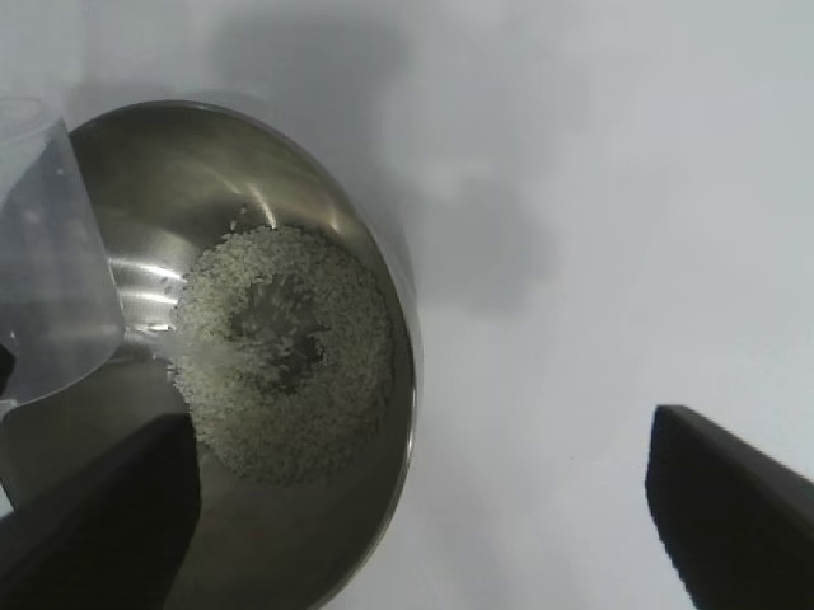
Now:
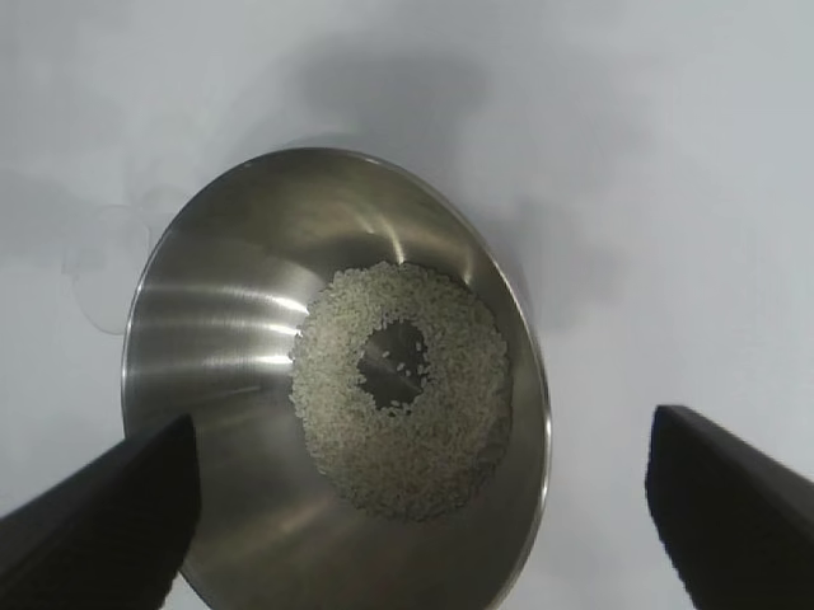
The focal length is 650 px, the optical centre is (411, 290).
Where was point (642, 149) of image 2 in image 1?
[515, 112]
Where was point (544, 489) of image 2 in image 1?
[410, 443]
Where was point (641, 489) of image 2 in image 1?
[515, 441]
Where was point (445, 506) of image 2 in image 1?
[329, 468]
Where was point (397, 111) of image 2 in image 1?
[273, 67]
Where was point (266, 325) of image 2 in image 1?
[138, 294]
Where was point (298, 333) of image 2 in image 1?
[175, 301]
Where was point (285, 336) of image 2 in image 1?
[160, 304]
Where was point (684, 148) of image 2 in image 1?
[554, 111]
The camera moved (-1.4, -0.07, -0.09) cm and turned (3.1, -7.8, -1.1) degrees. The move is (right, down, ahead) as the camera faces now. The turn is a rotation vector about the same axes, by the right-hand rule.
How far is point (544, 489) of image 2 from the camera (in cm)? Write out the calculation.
Same point in image 1: (410, 443)
Lens distortion: small
Without the rotation = (410, 443) rotated by (-3.1, 7.8, 1.1) degrees = (496, 483)
Shift in x = 496 − 544 = -48 px
Pixels from centre = 496 − 411 = 85 px
Depth = (focal length × move right − pixels from centre × move ahead) / shift = (650 × (-1.4) − 85 × (-0.09)) / (-48) = (-910 − (-7.65)) / (-48) = -902.35 / (-48) = 18.8 cm
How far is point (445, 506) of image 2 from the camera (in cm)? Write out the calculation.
Same point in image 1: (329, 468)
Lens distortion: small
Without the rotation = (329, 468) rotated by (-3.1, 7.8, 1.1) degrees = (414, 504)
Shift in x = 414 − 445 = -31 px
Pixels from centre = 414 − 411 = 3 px
Depth = (focal length × move right − pixels from centre × move ahead) / shift = (650 × (-1.4) − 3 × (-0.09)) / (-31) = (-910 − (-0.27)) / (-31) = -909.73 / (-31) = 29.3 cm
